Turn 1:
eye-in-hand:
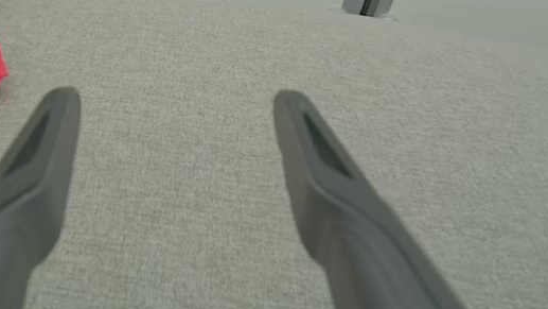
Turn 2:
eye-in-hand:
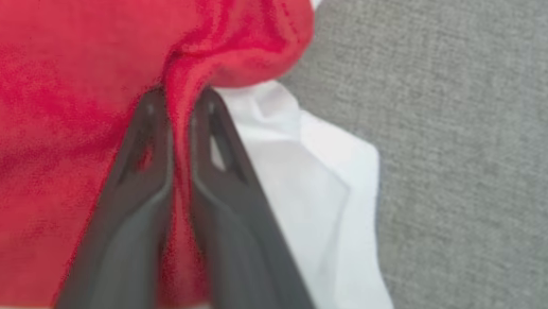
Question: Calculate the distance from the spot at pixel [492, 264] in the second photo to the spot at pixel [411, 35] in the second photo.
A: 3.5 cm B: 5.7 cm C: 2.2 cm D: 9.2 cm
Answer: B

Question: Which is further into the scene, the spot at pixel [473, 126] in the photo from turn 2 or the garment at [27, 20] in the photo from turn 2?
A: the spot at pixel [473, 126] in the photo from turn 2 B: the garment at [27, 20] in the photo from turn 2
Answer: A

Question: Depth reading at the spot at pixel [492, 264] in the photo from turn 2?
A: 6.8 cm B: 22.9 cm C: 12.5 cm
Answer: C

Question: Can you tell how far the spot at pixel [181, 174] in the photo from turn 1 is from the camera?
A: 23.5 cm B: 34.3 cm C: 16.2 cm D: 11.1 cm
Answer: A

